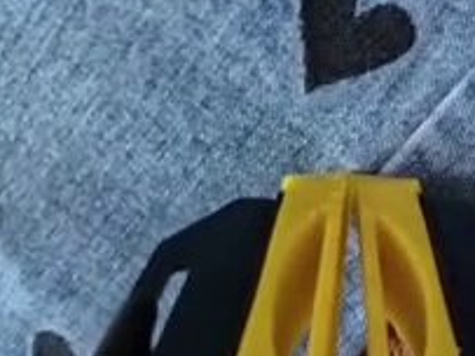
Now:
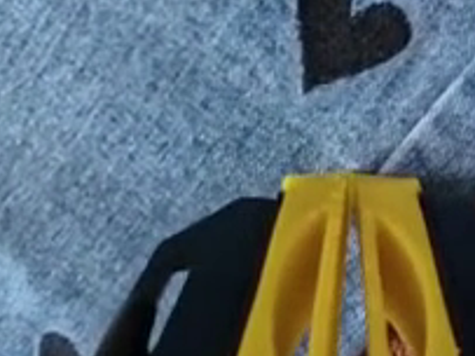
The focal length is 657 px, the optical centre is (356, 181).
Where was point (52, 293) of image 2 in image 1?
[47, 292]
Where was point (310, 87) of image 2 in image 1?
[311, 88]
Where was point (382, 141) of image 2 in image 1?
[384, 143]
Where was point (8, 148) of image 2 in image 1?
[1, 144]
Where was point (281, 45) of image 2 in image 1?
[283, 45]
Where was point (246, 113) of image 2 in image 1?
[247, 112]
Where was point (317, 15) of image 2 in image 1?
[320, 14]
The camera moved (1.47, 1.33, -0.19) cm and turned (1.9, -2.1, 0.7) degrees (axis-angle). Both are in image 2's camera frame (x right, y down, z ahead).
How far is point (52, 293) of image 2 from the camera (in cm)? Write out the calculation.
In image 1: (47, 292)
Lens distortion: too large to triangulate
Depth by eye: about 38.4 cm
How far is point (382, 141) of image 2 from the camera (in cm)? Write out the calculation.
In image 1: (384, 143)
Lens distortion: small
Without the rotation = (384, 143) rotated by (-1.9, 2.1, -0.7) degrees = (408, 164)
Shift in x = 408 - 382 = 26 px
Pixels from centre = 408 - 356 = 52 px
Depth = (focal length * move right - pixels from centre * move ahead) / shift = (657 * 1.47 - 52 * (-0.19)) / 26 = (965.79 - (-9.88)) / 26 = 975.67 / 26 = 37.5 cm
